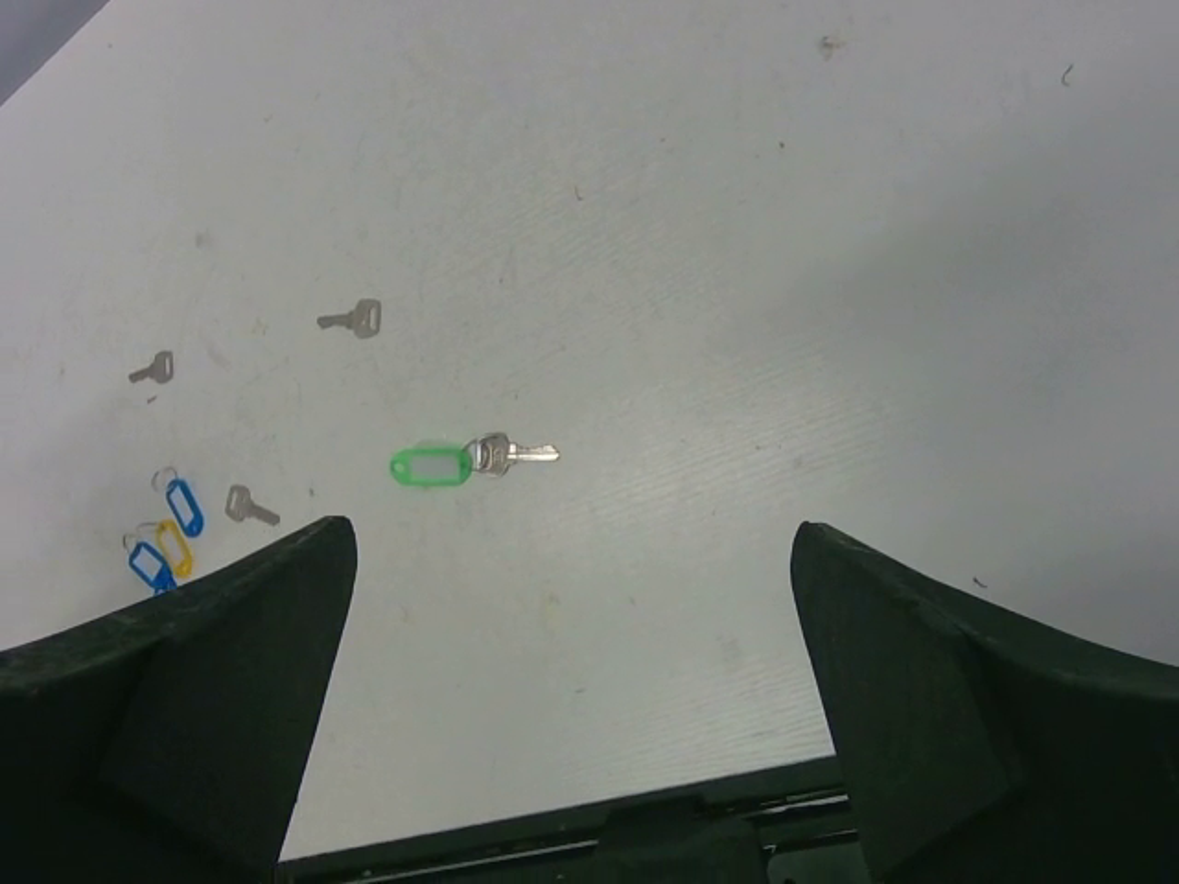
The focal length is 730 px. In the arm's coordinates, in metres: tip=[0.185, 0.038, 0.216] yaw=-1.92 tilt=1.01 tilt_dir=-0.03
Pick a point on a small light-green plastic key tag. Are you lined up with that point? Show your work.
Small light-green plastic key tag: pixel (428, 468)
Where the gripper would land if lowered straight down: (778, 506)
Error right in the picture ~ -0.206 m
Error up in the picture ~ 0.019 m
Picture right, in the arm's axes = (cos(yaw), sin(yaw)) = (cos(-1.92), sin(-1.92)) = (-0.342, -0.940)
Picture up, in the arm's axes = (-sin(yaw), cos(yaw)) = (0.940, -0.342)
Move = error right * picture right + error up * picture up = -0.206 * (-0.342, -0.940) + 0.019 * (0.940, -0.342) = (0.088, 0.187) m
Target = tip + move = (0.185, 0.038) + (0.088, 0.187) = (0.273, 0.225) m
Length of the move = sqrt(0.088**2 + 0.187**2) = 0.207 m
Lined up (within 0.02 m)? 0.207 >= 0.02, so no
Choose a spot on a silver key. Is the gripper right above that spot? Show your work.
Silver key: pixel (240, 505)
Where the gripper would land if lowered straight down: (778, 506)
Error right in the picture ~ -0.368 m
Error up in the picture ~ -0.006 m
Picture right, in the arm's axes = (cos(yaw), sin(yaw)) = (cos(-1.92), sin(-1.92)) = (-0.342, -0.940)
Picture up, in the arm's axes = (-sin(yaw), cos(yaw)) = (0.940, -0.342)
Move = error right * picture right + error up * picture up = -0.368 * (-0.342, -0.940) + (-0.006) * (0.940, -0.342) = (0.120, 0.348) m
Target = tip + move = (0.185, 0.038) + (0.120, 0.348) = (0.305, 0.386) m
Length of the move = sqrt(0.120**2 + 0.348**2) = 0.368 m
Lined up (within 0.02 m)? 0.368 >= 0.02, so no
